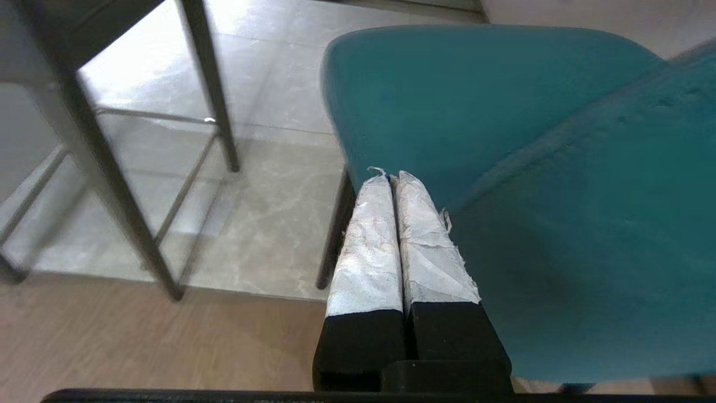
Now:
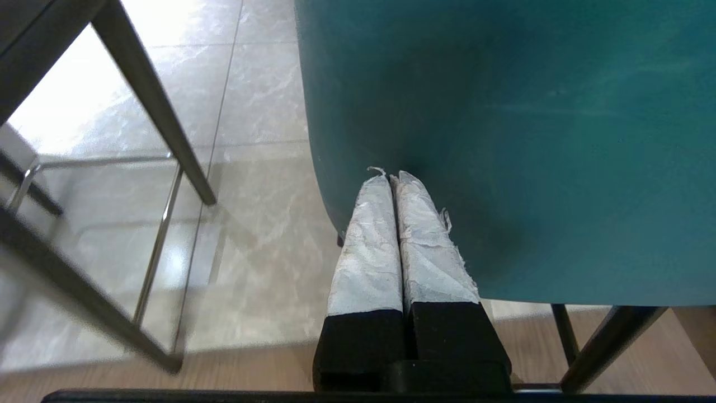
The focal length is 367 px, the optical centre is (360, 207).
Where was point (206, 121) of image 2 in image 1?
[244, 102]
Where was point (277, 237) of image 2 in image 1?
[286, 209]
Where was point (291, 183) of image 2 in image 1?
[308, 166]
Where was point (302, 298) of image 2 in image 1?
[298, 262]
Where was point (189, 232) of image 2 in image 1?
[211, 190]
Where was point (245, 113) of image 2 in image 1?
[280, 101]
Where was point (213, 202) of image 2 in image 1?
[237, 170]
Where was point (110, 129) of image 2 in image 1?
[161, 94]
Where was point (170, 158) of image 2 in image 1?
[209, 125]
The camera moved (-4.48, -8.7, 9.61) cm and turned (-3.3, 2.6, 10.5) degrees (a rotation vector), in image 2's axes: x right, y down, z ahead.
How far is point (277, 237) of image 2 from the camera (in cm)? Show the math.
Same point in image 1: (286, 209)
Lens distortion: small
Corrected for the turn = (286, 209) rotated by (3.3, -2.6, -10.5) degrees = (268, 203)
Parallax in y = 203 - 237 = -34 px
Pixels from centre = 203 - 207 = -4 px
Depth = (focal length × move down - pixels from centre × move ahead) / parallax = (367 × (-8.7) - (-4) × 9.61) / (-34) = (-3192.9 - (-38.44)) / (-34) = -3154.46 / (-34) = 92.8 cm
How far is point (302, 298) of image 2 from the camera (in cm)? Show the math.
Same point in image 1: (298, 262)
Lens distortion: small
Corrected for the turn = (298, 262) rotated by (3.3, -2.6, -10.5) degrees = (291, 253)
Parallax in y = 253 - 298 = -45 px
Pixels from centre = 253 - 207 = 46 px
Depth = (focal length × move down - pixels from centre × move ahead) / parallax = (367 × (-8.7) - 46 × 9.61) / (-45) = (-3192.9 - 442.06) / (-45) = -3634.96 / (-45) = 80.8 cm
